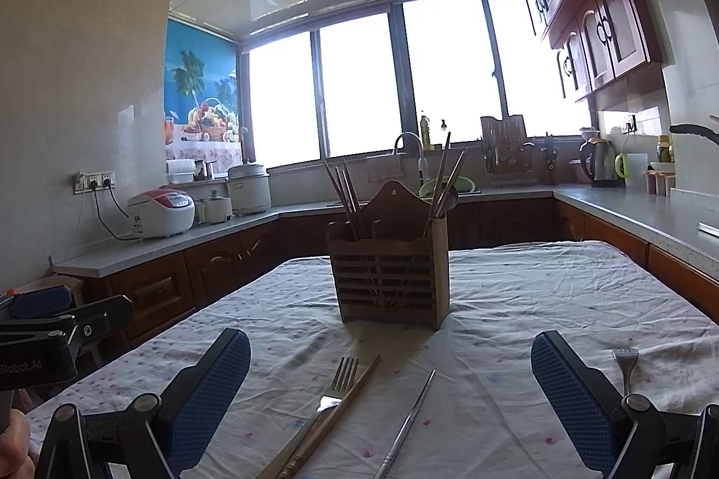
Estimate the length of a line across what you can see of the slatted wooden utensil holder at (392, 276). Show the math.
True span ~ 19.0 cm
Opposite edges: (385, 184), (389, 321)
Span in pixels = sqrt((389 - 385)**2 + (321 - 184)**2) = 137 px
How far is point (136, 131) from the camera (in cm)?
138.7
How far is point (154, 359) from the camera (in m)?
0.35
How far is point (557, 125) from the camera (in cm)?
200.5
